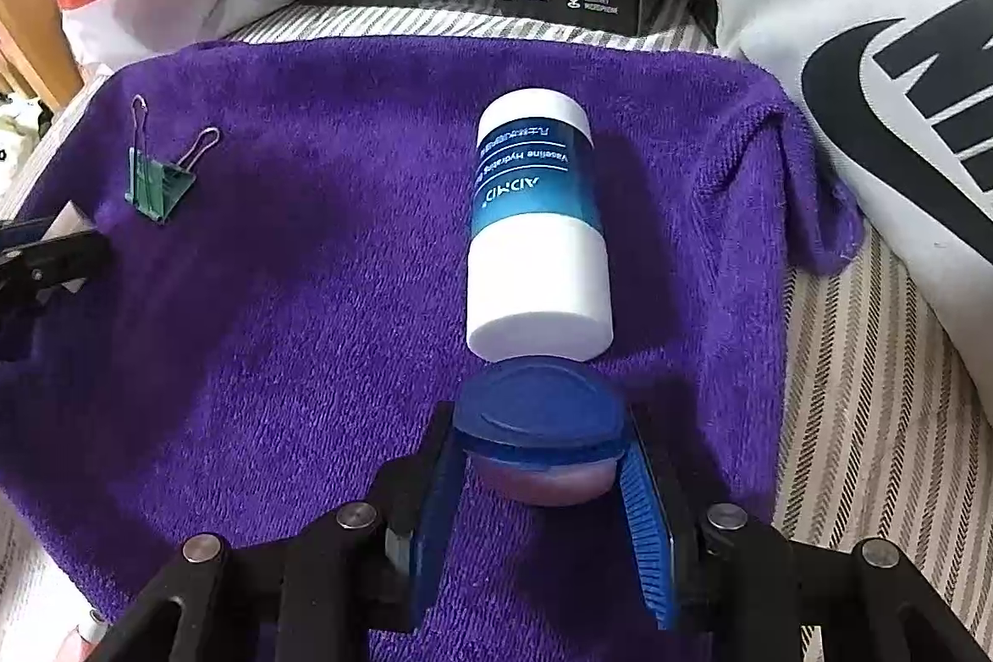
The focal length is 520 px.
Operator: Would the blue cap make it through a 80mm-wide passage? Yes or no?
Robot: Yes
